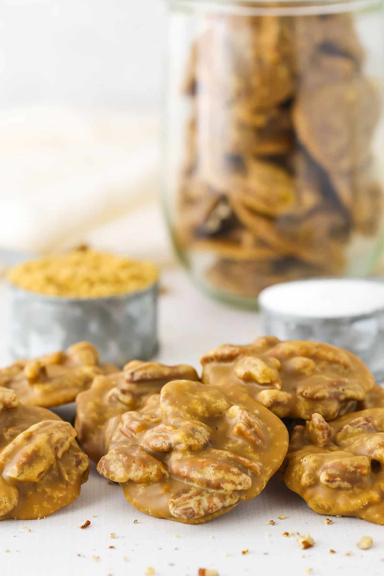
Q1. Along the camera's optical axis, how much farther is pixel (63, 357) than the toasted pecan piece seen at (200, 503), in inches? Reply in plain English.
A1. 3.9 inches more distance.

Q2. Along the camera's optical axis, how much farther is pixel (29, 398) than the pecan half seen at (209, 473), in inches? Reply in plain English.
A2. 2.5 inches more distance.

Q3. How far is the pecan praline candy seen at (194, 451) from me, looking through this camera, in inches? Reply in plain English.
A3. 16.7 inches or so.

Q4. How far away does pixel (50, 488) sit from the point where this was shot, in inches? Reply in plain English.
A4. I'd say 16.9 inches.

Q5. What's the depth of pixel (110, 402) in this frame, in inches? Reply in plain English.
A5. 18.4 inches, roughly.

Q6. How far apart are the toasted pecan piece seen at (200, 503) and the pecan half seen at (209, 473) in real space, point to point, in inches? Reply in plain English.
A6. approx 0.4 inches

